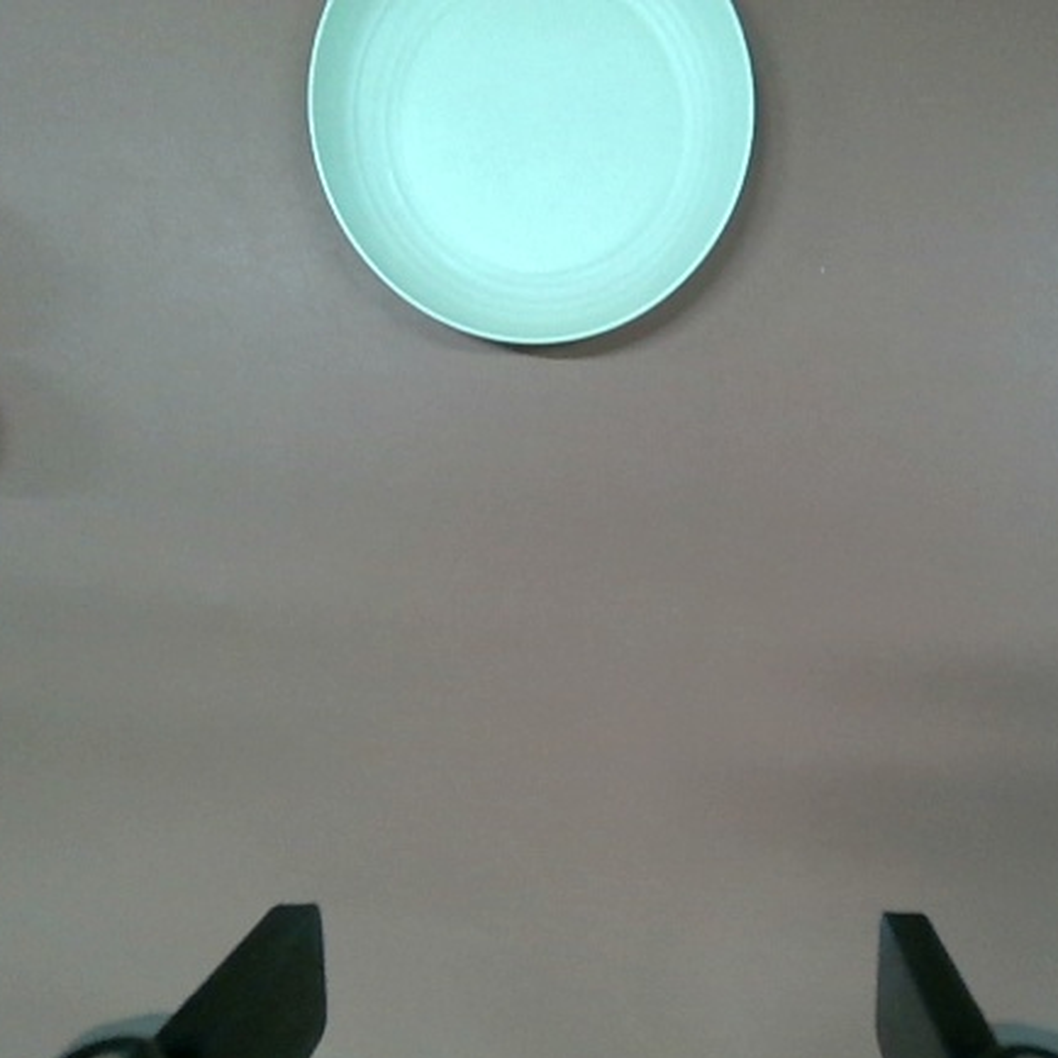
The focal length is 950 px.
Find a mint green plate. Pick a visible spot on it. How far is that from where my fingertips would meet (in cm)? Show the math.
Where the fingertips would meet: pixel (609, 932), depth ~ 16.4 cm
Mint green plate: pixel (532, 159), depth ~ 49.8 cm
Ahead = object depth - fingertip depth = 49.8 - 16.4 = 33.4 cm
Right of the fingertips ~ -6.3 cm
Down from the fingertips ~ -28.7 cm
Distance = sqrt(ahead**2 + right**2 + down**2) = sqrt(33.4**2 + (-6.3)**2 + (-28.7)**2) = 44.5 cm
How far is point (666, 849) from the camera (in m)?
0.57
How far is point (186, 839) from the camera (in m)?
0.58
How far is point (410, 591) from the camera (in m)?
0.55
